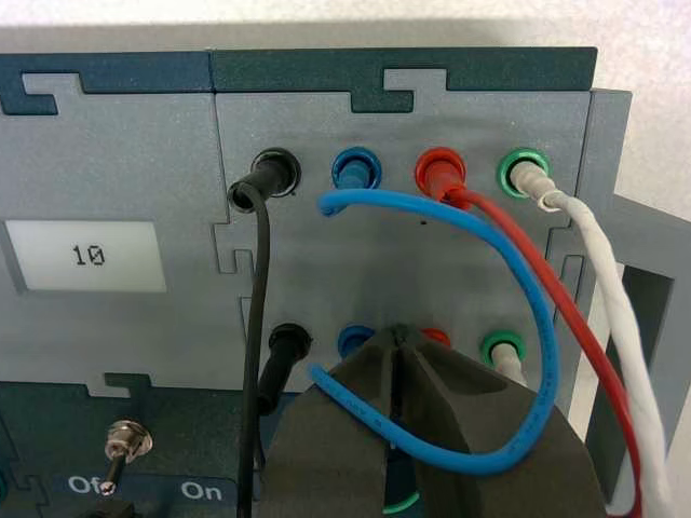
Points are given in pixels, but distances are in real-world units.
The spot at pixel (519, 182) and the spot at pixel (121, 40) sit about 0.116 m from each other.
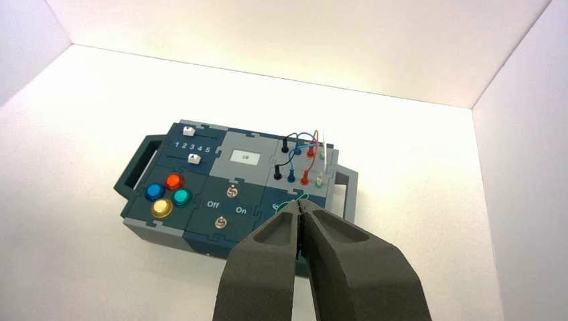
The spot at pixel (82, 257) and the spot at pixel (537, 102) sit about 0.799 m from each other.
